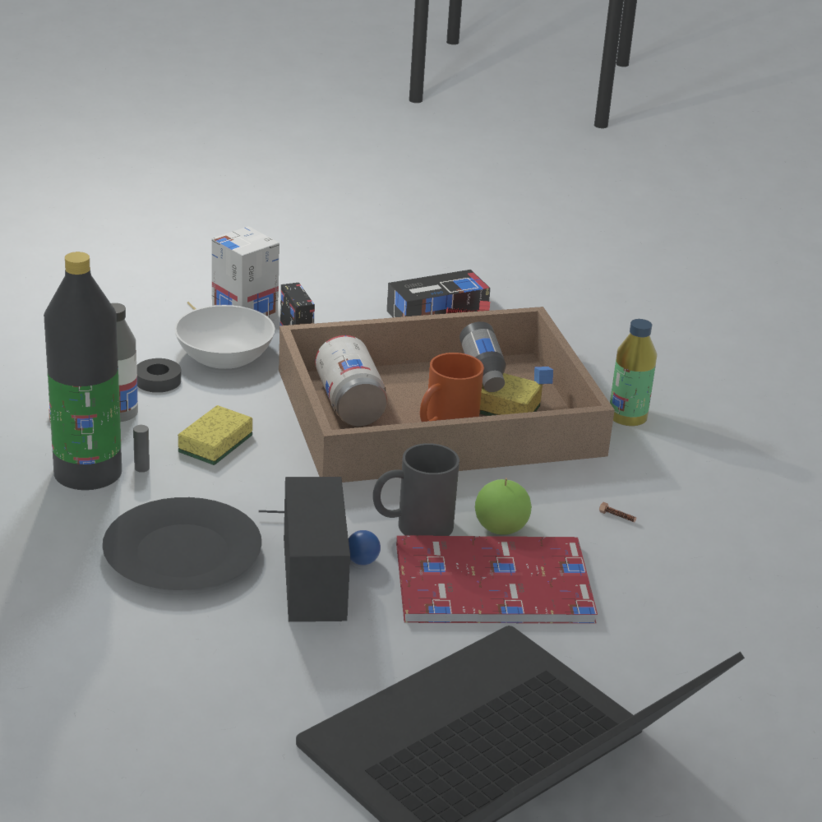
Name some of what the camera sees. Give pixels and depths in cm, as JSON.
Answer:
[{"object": "cylinder", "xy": [141, 448], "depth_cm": 217.3}, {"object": "ball", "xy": [363, 547], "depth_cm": 202.1}]

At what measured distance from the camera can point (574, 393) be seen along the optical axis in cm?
236.3

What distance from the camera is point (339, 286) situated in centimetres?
268.0

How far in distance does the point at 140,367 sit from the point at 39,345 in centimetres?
18.1

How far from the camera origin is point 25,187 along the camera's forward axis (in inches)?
115.58

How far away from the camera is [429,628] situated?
195.0 centimetres

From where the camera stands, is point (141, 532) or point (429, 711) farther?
point (141, 532)

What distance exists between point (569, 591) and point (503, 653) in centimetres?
14.5

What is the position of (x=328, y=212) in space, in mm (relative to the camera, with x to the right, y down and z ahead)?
(-144, -346, 2918)

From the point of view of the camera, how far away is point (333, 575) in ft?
6.282

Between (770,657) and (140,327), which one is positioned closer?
(770,657)

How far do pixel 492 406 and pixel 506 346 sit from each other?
183mm

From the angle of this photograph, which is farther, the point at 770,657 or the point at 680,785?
the point at 770,657

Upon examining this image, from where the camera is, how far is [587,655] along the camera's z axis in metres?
1.924

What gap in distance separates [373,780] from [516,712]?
191mm

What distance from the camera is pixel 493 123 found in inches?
130.77

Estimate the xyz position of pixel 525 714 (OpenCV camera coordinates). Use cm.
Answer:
(12.4, 32.9, 181.2)

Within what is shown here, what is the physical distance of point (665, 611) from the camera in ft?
6.569
